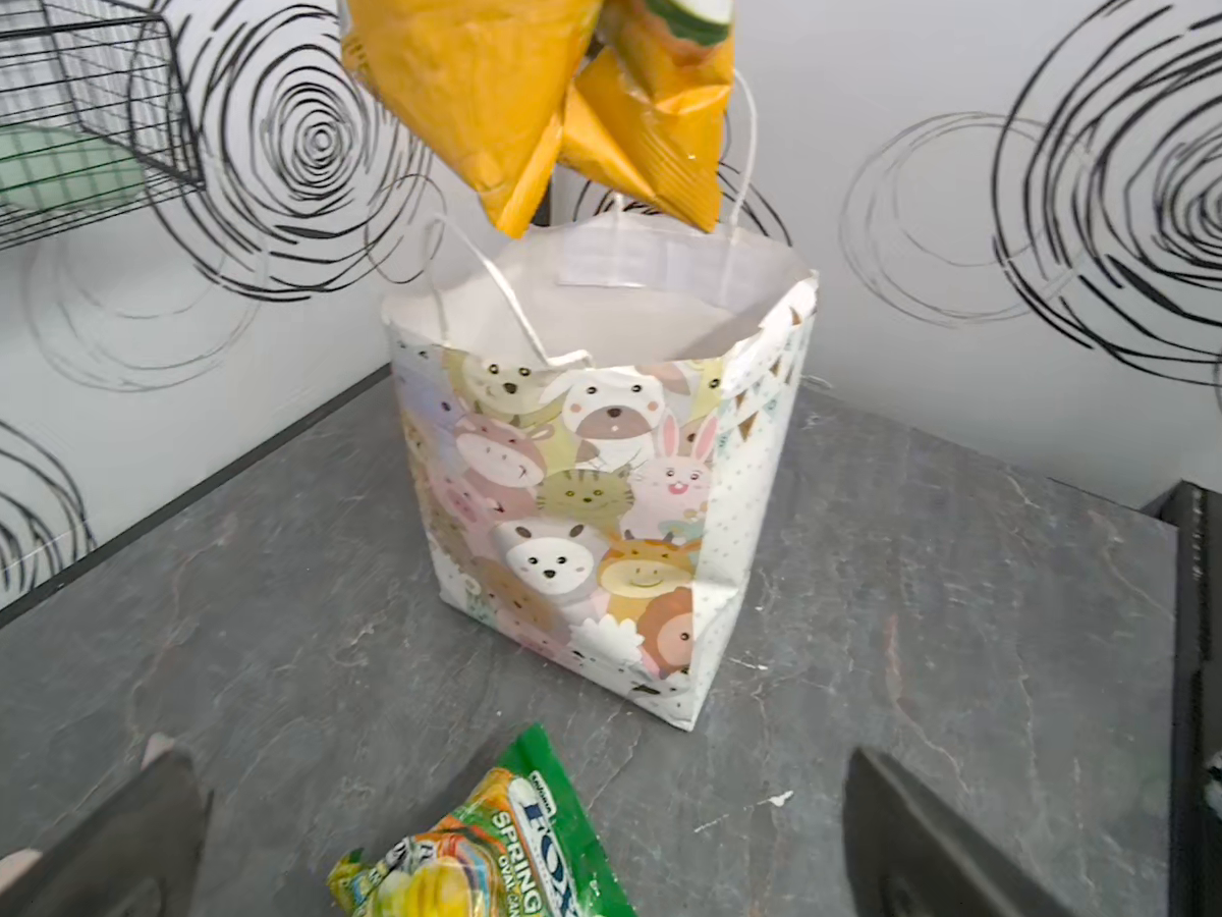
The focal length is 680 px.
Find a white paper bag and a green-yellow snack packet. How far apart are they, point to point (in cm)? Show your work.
White paper bag: pixel (596, 372), depth ≈ 32.7 cm
Green-yellow snack packet: pixel (494, 903), depth ≈ 33.0 cm
Offset in the image plane ≈ 24.5 cm
Depth offset = 33.0 - 32.7 = 0.3 cm
Straight-line distance = √(offset in the image plane² + depth offset²) = √(24.5² + 0.3²) = 24.5 cm
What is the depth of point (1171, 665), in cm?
48.2
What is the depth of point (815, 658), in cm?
49.3
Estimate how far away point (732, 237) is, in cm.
43.7
